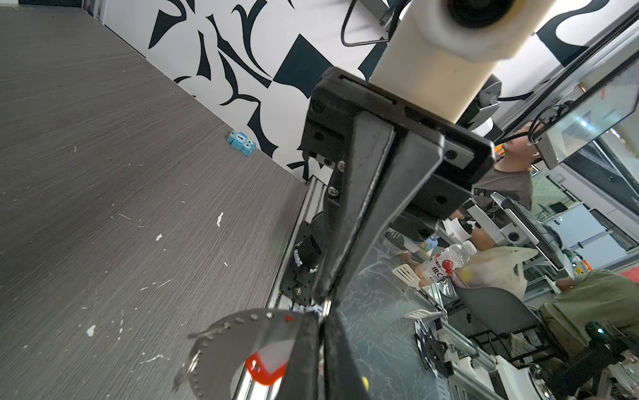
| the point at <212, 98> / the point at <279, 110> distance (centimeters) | 20.7 |
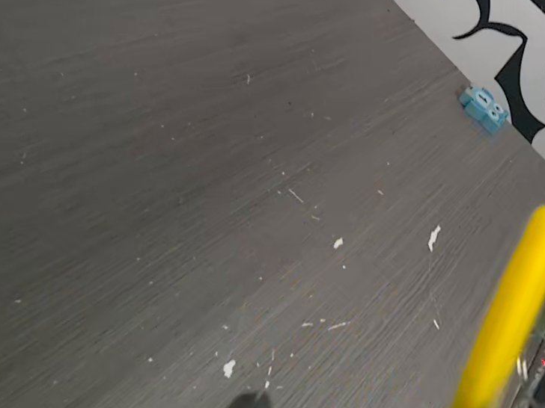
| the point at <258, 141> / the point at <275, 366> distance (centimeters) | 19.8 |
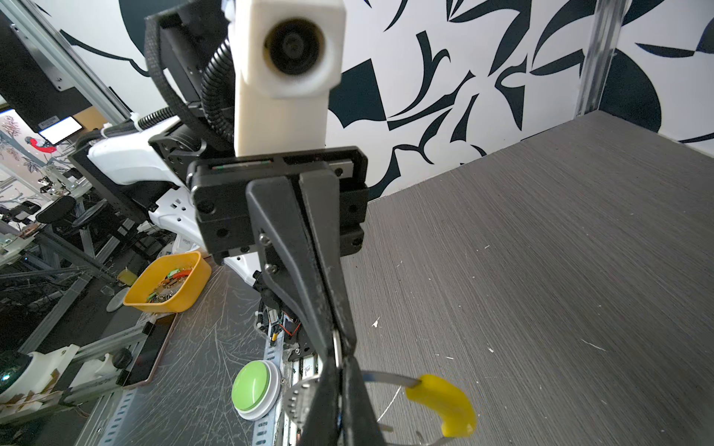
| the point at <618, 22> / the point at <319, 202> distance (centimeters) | 78.4 |
